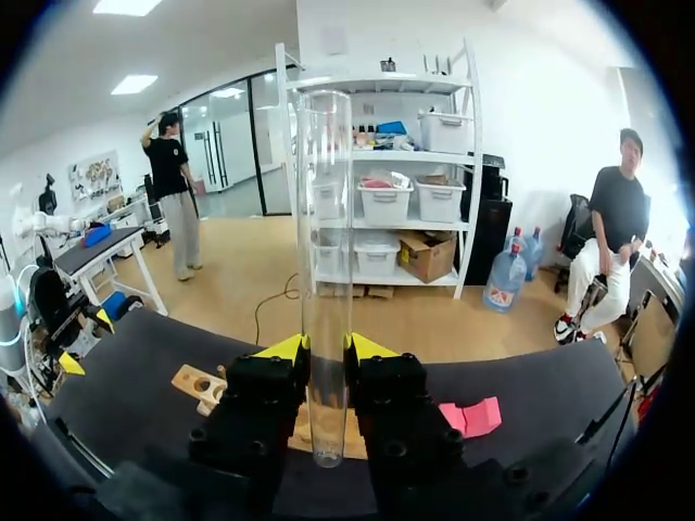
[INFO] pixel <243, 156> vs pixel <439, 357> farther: pixel <243, 156>
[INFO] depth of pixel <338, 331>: 0.1 metres
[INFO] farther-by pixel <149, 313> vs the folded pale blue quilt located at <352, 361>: no folded pale blue quilt visible
